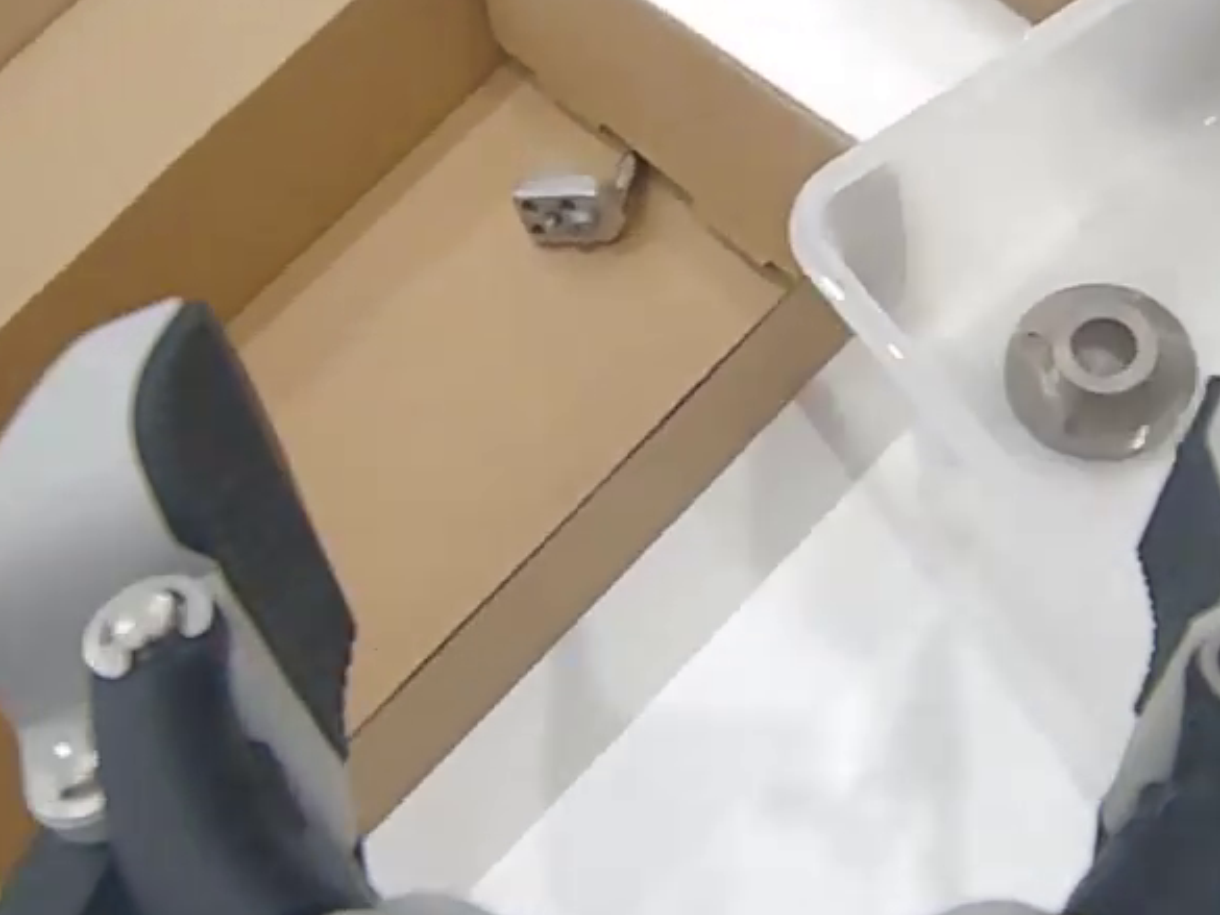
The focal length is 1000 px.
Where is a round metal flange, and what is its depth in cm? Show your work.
Pixel: (1100, 367)
Endpoints: (1004, 372), (1198, 372)
Size in the image = 1198 - 1004 = 194 px
Physical size ≈ 5.4 cm
Distance = focal length × physical size / size in the image = 1000 × 5.4 / 194 = 27.8 cm
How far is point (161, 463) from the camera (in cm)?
9.3
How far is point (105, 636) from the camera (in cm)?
8.3
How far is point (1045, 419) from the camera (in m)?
0.293
